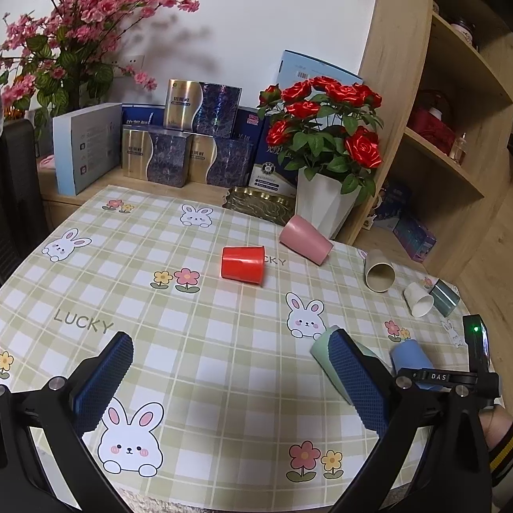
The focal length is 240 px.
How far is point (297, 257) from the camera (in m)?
0.505
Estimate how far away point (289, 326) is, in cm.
35.8
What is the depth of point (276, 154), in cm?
72.9
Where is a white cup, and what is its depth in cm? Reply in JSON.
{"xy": [420, 302], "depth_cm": 44.4}
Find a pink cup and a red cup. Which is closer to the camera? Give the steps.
Pink cup: pixel (300, 236), depth ≈ 48.1 cm
Red cup: pixel (242, 264), depth ≈ 37.8 cm
Depths: 37.8 < 48.1
Closer: red cup
